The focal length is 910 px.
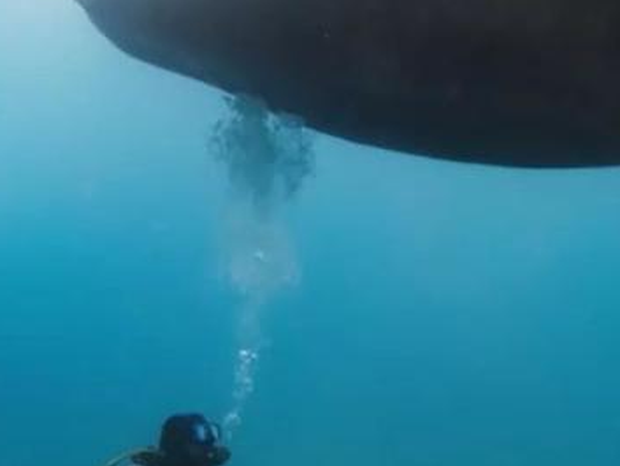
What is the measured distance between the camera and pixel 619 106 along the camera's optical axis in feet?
12.0

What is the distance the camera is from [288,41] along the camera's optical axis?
363cm

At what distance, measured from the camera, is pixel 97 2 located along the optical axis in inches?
165

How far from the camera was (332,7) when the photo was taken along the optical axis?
347cm

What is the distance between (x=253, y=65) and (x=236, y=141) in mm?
1964

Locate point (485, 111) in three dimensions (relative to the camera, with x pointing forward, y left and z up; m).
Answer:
(3.75, -0.70, 0.49)

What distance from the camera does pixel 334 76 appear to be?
3.74 metres

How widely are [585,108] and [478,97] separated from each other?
413mm

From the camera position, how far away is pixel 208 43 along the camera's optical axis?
3.79m

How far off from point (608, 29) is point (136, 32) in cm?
197

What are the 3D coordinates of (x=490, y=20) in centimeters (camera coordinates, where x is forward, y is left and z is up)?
(341, -65, 78)

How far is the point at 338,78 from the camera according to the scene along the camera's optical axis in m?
3.74

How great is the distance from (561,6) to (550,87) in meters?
0.34

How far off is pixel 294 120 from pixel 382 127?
54 cm

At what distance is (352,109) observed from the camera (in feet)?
12.9

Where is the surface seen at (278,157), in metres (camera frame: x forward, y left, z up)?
(6.13, 0.22, 0.51)

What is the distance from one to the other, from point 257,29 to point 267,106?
64 cm

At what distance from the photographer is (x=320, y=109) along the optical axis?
4024 millimetres
